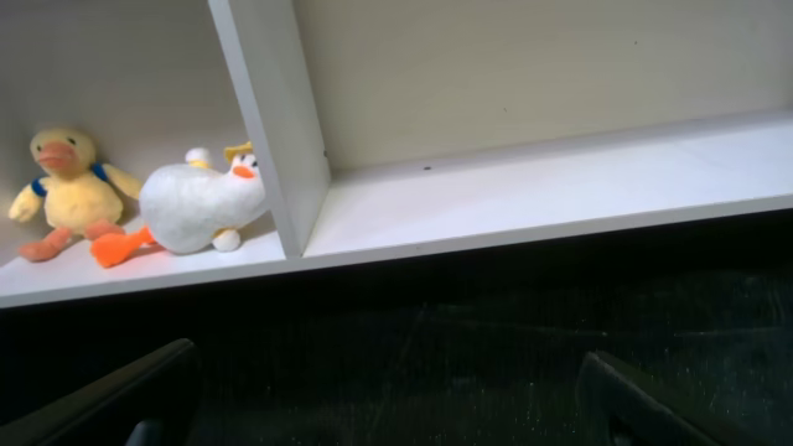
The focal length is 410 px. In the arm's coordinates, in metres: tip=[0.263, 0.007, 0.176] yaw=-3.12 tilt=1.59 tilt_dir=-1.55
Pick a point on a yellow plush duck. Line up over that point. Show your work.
Yellow plush duck: at (83, 206)
Where the gripper would land: below the image
Error right in the image ≈ -0.326 m
Error up in the image ≈ 0.284 m
Image right, in the arm's axes = (cos(yaw), sin(yaw)) = (cos(-3.12), sin(-3.12)) = (-1.000, -0.022)
Image up, in the arm's axes = (-sin(yaw), cos(yaw)) = (0.022, -1.000)
Move = error right · image right + error up · image up = -0.326 · (-1.000, -0.022) + 0.284 · (0.022, -1.000) = (0.332, -0.277) m
New position = tip + move = (0.263, 0.007) + (0.332, -0.277) = (0.595, -0.270) m
Distance to move = √(0.332² + (-0.277)²) = 0.432 m
Lined up to begin with (within 0.02 m)? 0.432 ≥ 0.02, so no
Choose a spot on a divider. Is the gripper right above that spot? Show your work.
Divider: at (254, 22)
Where the gripper would land: below the image
Error right in the image ≈ -0.087 m
Error up in the image ≈ 0.236 m
Image right, in the arm's axes = (cos(yaw), sin(yaw)) = (cos(-3.12), sin(-3.12)) = (-1.000, -0.022)
Image up, in the arm's axes = (-sin(yaw), cos(yaw)) = (0.022, -1.000)
Move = error right · image right + error up · image up = -0.087 · (-1.000, -0.022) + 0.236 · (0.022, -1.000) = (0.092, -0.234) m
New position = tip + move = (0.263, 0.007) + (0.092, -0.234) = (0.355, -0.227) m
Distance to move = √(0.092² + (-0.234)²) = 0.251 m
Lined up (within 0.02 m)? 0.251 ≥ 0.02, so no
